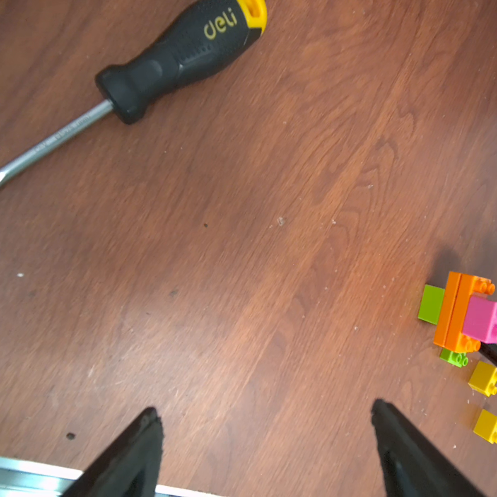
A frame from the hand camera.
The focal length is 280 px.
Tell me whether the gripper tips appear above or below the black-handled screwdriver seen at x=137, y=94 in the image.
below

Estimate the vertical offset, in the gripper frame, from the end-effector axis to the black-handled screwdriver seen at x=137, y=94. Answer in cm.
up 9.1

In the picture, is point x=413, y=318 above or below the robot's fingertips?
above

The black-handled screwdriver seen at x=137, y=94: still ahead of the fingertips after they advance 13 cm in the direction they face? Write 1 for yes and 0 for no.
0

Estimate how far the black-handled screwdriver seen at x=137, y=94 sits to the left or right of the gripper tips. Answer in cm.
left 5.9

